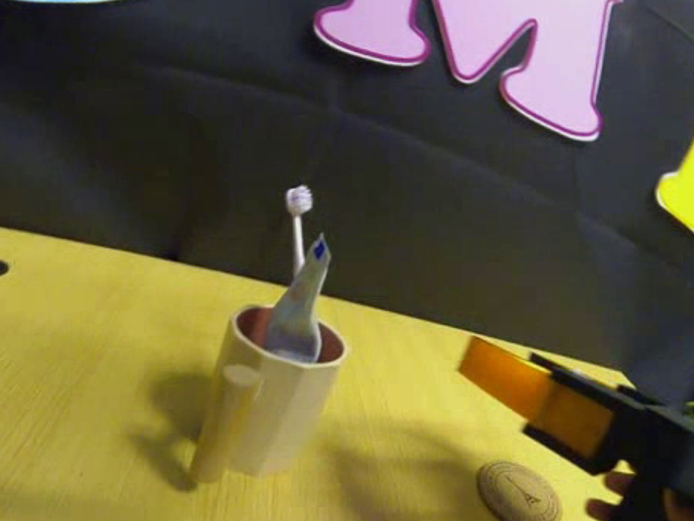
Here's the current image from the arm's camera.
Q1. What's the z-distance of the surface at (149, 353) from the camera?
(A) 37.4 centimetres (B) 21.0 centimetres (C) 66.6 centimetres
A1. (A) 37.4 centimetres

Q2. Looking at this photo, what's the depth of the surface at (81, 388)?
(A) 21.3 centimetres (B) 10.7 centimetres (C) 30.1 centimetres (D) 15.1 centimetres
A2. (C) 30.1 centimetres

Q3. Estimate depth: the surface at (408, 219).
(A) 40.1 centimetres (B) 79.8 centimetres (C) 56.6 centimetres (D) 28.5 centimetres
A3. (C) 56.6 centimetres

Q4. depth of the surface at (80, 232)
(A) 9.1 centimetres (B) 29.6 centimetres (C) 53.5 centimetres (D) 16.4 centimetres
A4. (C) 53.5 centimetres

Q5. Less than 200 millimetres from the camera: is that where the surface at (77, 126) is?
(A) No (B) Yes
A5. (A) No

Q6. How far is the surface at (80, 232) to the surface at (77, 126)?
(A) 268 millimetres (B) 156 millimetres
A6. (B) 156 millimetres

